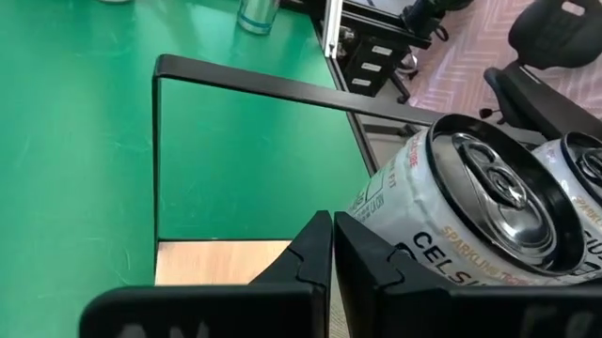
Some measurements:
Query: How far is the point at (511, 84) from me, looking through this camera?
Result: 1134 millimeters.
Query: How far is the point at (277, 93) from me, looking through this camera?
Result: 107 millimeters.
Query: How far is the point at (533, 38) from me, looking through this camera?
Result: 1282 millimeters.
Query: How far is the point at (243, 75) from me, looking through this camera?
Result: 103 millimeters.
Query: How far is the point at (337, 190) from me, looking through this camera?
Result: 332 millimeters.
